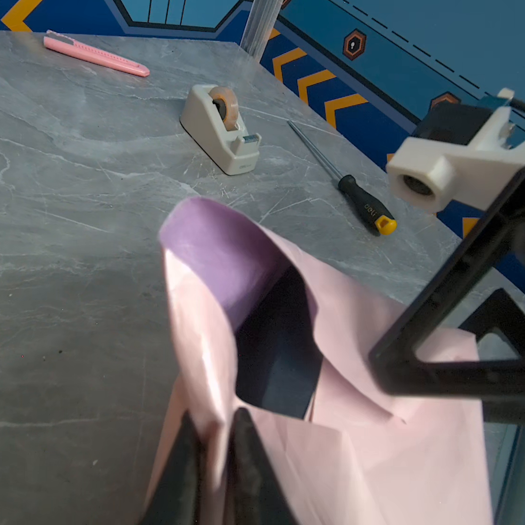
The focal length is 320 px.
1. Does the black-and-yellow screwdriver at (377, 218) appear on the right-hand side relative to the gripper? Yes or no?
yes
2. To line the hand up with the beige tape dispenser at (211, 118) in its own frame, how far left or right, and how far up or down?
left by 0.002 m; up by 0.043 m
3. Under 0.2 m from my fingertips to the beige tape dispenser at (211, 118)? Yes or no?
no
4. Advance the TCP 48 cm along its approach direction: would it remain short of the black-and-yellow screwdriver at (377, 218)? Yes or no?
no
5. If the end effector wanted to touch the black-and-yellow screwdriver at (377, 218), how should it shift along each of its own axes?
right by 0.215 m; down by 0.070 m; forward by 0.323 m
